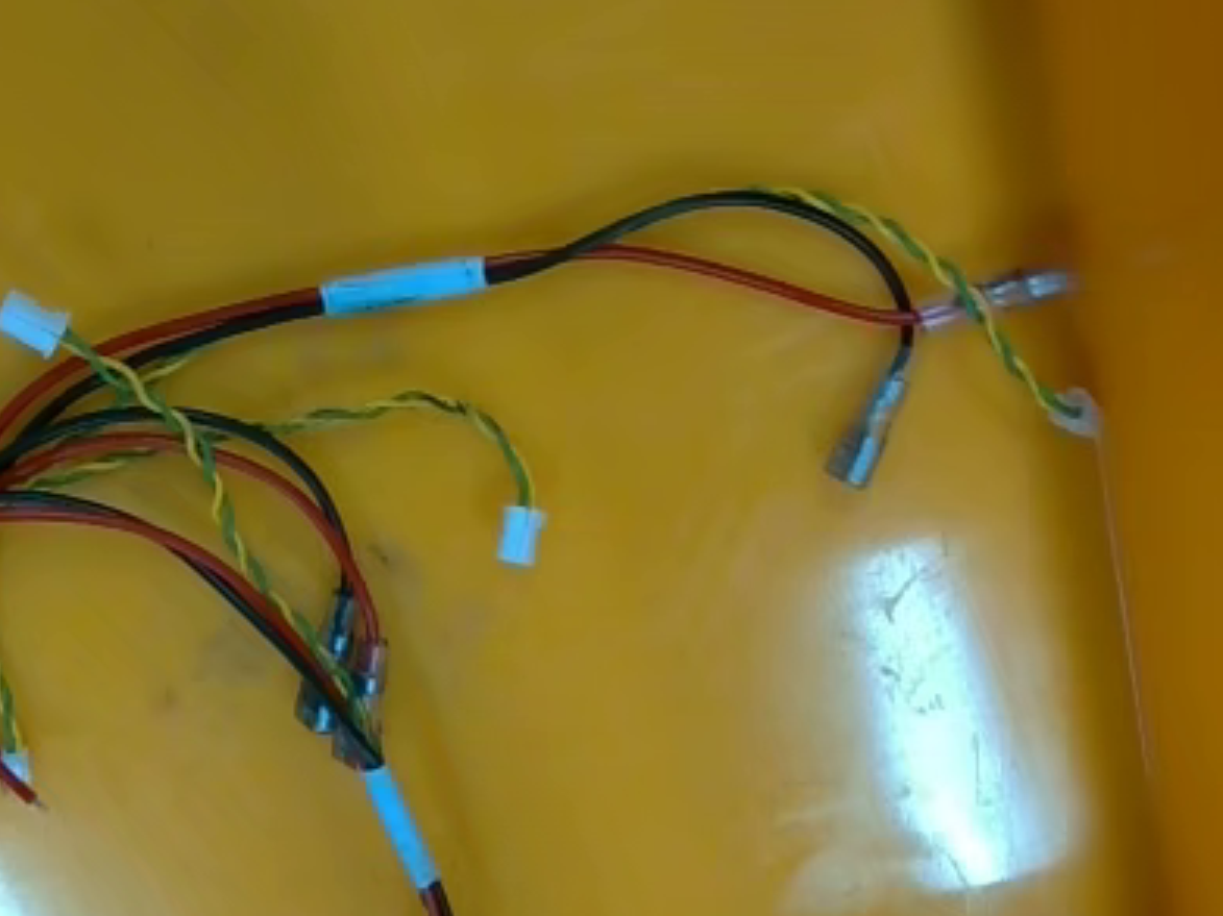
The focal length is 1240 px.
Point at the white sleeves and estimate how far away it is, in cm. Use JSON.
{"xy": [401, 286], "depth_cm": 16.8}
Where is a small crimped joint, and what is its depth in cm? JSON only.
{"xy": [361, 673], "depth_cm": 19.0}
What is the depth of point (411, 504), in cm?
18.4
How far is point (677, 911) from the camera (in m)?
0.213
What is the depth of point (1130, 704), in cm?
20.4
